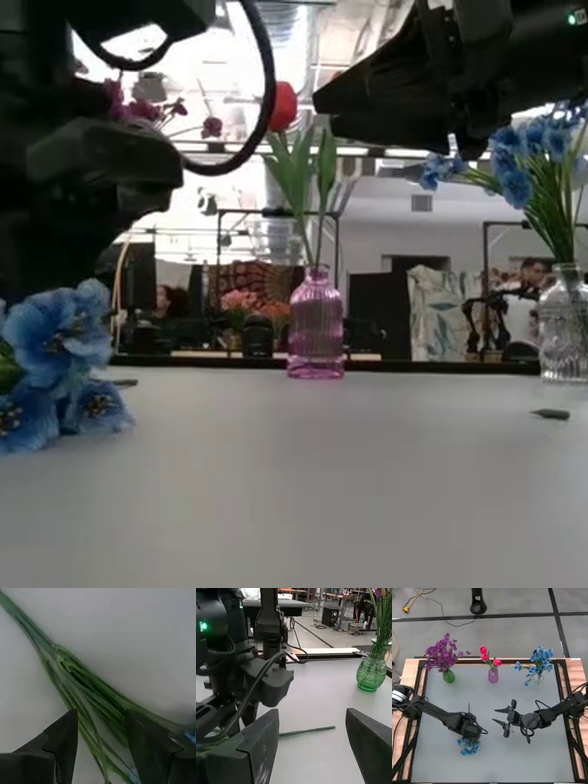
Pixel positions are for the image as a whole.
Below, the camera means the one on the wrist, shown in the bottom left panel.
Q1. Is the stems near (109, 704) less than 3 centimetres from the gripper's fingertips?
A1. Yes

